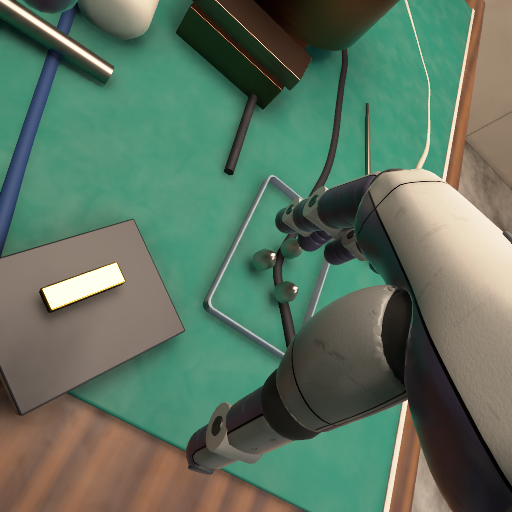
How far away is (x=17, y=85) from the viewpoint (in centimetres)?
43.6

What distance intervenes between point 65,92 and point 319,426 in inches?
18.74

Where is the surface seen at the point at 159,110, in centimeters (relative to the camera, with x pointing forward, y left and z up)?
(52.4, 12.2, 18.4)

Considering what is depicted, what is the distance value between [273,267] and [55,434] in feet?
1.006

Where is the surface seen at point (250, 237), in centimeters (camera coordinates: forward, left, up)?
(54.5, 0.7, 2.4)

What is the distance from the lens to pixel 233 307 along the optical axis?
0.501 m

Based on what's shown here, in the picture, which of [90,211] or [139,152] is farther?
[139,152]

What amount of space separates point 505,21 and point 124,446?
2.481 m

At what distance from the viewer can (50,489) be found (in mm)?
362

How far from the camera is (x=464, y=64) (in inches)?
42.49

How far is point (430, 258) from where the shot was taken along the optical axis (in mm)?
95

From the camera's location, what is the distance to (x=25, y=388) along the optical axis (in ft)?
1.113

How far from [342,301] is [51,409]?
1.206 feet

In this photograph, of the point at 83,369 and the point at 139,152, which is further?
the point at 139,152

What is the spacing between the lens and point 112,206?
45.4cm

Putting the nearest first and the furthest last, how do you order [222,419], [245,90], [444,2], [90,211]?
[222,419]
[90,211]
[245,90]
[444,2]

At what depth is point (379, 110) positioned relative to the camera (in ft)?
2.630

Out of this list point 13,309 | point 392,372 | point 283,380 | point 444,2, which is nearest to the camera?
point 392,372

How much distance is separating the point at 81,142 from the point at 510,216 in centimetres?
284.2

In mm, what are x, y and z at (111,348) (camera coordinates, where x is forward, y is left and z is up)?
(384, 134, -86)

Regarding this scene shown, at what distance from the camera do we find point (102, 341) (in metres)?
0.382

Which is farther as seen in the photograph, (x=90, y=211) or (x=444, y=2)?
(x=444, y=2)

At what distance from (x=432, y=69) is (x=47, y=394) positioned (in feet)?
3.364
